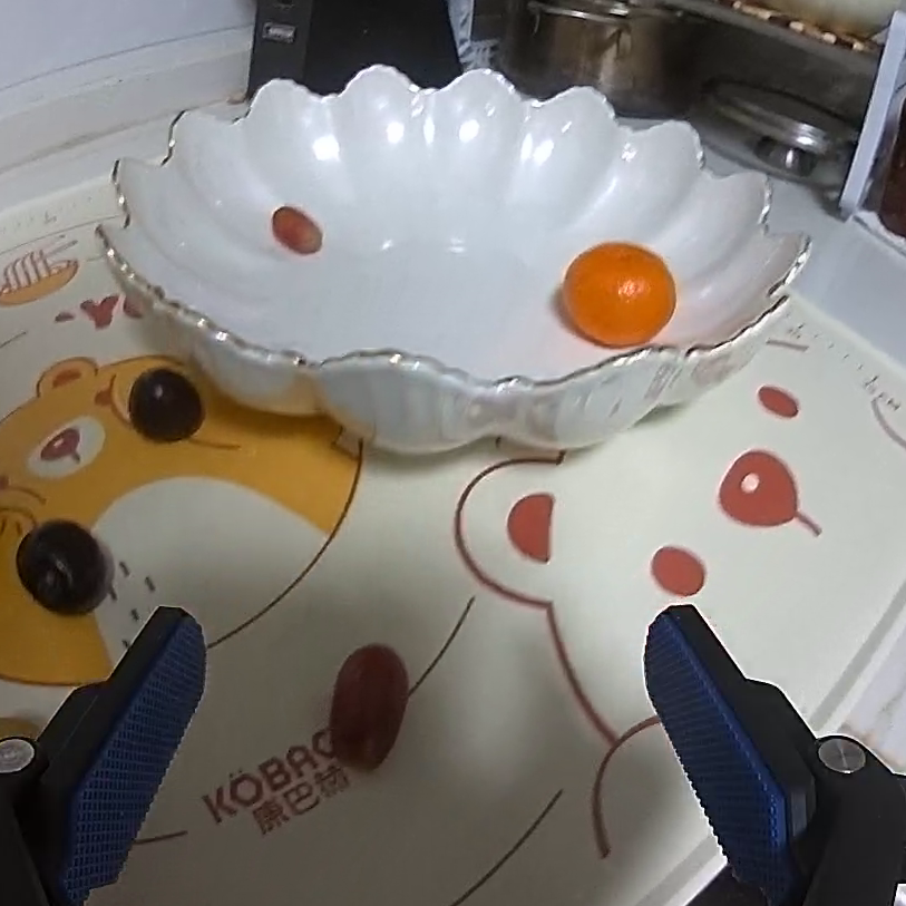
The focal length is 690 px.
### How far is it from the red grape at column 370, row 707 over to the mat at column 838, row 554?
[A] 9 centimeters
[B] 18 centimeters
B

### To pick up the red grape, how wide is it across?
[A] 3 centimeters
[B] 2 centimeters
B

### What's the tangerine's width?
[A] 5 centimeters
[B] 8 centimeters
A

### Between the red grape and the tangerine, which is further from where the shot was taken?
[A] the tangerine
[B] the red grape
A

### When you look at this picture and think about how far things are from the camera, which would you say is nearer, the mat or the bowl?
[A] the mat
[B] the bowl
B

